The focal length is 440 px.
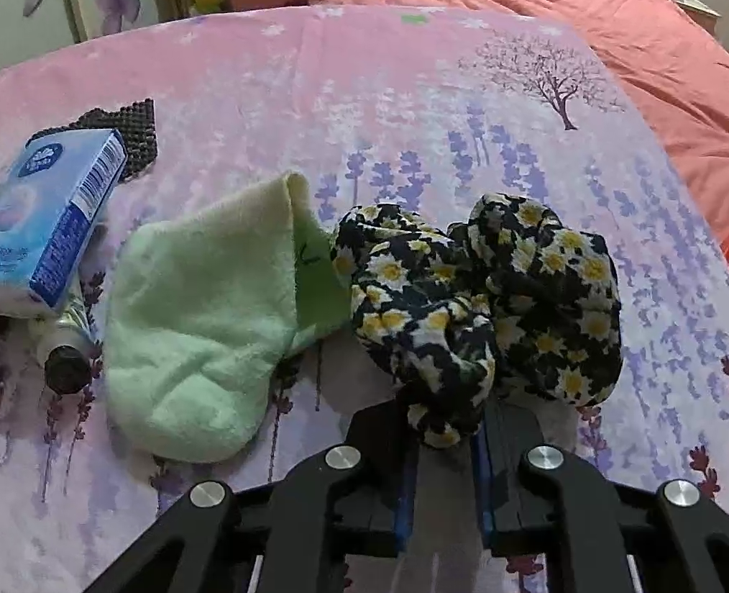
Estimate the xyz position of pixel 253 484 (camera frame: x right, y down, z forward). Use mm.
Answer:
(-33, 53, 116)

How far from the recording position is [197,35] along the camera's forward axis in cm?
30.2

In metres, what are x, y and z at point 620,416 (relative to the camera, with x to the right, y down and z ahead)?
(0.079, 0.040, 0.119)

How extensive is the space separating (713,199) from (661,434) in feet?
2.041

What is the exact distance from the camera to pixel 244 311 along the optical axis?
12.4 centimetres

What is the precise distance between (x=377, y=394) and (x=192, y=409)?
0.054 meters

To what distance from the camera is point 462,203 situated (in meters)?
0.175

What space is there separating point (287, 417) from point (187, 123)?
0.578 feet

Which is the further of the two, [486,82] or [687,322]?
[486,82]

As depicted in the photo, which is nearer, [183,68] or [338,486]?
[338,486]

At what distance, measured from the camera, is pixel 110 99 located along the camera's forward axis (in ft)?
0.819

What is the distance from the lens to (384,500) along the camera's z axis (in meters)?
0.073

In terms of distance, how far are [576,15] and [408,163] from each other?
128.2 centimetres

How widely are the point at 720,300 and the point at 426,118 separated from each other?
0.165 metres

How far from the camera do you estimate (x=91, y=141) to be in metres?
0.140

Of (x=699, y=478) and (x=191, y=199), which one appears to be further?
(x=191, y=199)

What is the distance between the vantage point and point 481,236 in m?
0.103

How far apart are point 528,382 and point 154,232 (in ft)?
0.391

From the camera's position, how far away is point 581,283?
0.091 meters

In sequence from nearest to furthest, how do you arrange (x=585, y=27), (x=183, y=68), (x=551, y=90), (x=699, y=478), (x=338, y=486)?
(x=338, y=486)
(x=699, y=478)
(x=551, y=90)
(x=183, y=68)
(x=585, y=27)

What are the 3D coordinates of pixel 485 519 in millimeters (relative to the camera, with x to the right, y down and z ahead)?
(19, 39, 67)

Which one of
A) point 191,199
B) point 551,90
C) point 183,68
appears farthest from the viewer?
point 183,68

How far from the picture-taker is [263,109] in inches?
8.77
